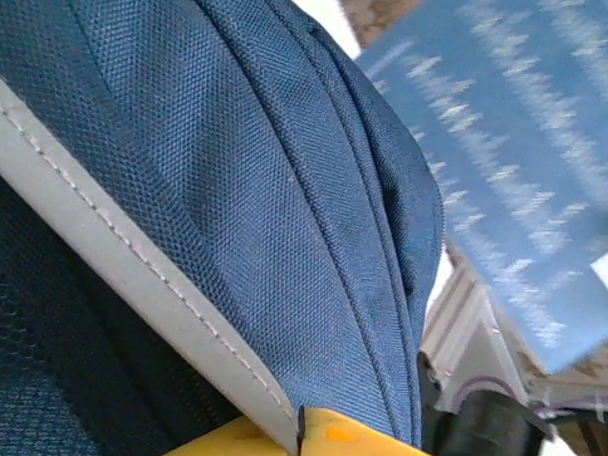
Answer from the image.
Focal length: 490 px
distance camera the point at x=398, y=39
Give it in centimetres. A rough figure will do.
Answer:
Maybe 22 cm.
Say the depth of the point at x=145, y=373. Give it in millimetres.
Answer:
About 92 mm.
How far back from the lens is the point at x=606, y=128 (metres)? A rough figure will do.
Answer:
About 0.23 m from the camera.
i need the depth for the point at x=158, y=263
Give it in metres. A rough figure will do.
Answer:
About 0.07 m.
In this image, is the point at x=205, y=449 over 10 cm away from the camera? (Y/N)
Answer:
N
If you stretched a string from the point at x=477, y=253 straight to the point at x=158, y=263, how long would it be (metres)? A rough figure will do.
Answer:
Estimated: 0.20 m.
